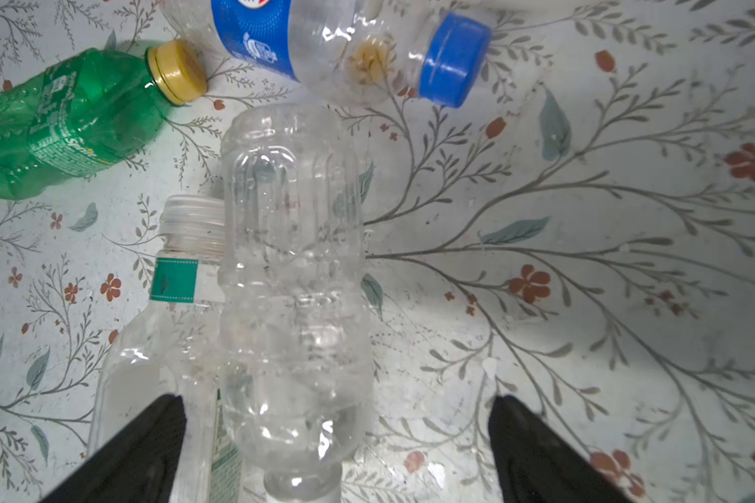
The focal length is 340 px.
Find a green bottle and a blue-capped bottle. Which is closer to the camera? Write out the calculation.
Green bottle: at (40, 133), depth: about 18.4 cm
Blue-capped bottle: at (313, 3), depth: about 12.8 cm
Comparison: 12.8 < 18.4
Closer to the camera: blue-capped bottle
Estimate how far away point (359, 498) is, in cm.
16.6
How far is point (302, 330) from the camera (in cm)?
12.1
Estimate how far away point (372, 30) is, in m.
0.129
